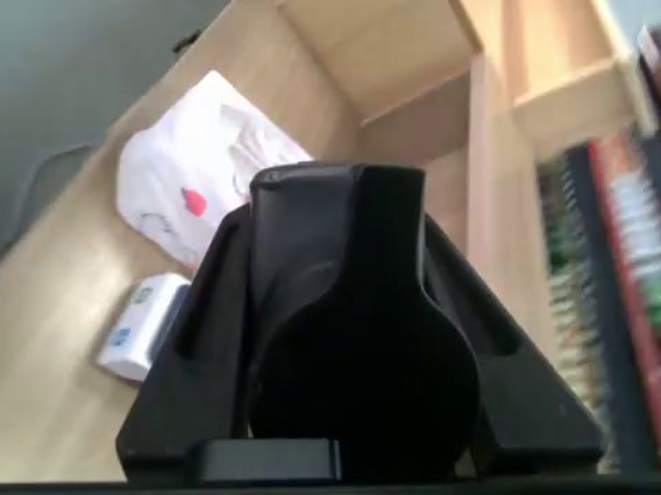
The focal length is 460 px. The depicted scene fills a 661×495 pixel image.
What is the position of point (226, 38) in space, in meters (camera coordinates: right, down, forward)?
(-0.153, -0.307, 0.640)

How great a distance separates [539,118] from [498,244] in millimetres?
443

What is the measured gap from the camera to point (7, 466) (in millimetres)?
304

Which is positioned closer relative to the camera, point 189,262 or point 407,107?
point 189,262

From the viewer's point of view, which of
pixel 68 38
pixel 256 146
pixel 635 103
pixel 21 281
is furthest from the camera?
pixel 68 38

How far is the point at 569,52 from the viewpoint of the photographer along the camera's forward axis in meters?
1.06

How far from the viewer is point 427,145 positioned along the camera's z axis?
0.91 meters

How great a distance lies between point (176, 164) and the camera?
0.41 meters

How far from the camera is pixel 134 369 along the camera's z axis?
373mm

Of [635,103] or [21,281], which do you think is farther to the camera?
[635,103]

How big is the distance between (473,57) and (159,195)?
2.030 feet

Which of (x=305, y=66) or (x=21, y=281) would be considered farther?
(x=305, y=66)

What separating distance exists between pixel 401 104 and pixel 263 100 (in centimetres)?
30.6

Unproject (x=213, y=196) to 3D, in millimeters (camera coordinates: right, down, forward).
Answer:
(-112, -49, 419)

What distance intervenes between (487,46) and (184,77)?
1.955 ft

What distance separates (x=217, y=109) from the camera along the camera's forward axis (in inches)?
17.74

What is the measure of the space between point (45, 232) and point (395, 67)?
2.212 feet

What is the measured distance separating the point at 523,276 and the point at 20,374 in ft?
1.76

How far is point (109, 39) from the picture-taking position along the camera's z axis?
1.33 meters

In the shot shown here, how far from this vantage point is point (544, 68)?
1.08m

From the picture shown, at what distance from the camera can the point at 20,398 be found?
12.65 inches

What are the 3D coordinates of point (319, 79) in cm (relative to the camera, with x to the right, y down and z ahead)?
(-2.2, -31.5, 84.1)

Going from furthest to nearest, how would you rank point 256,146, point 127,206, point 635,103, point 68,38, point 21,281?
point 68,38 > point 635,103 > point 256,146 > point 127,206 > point 21,281
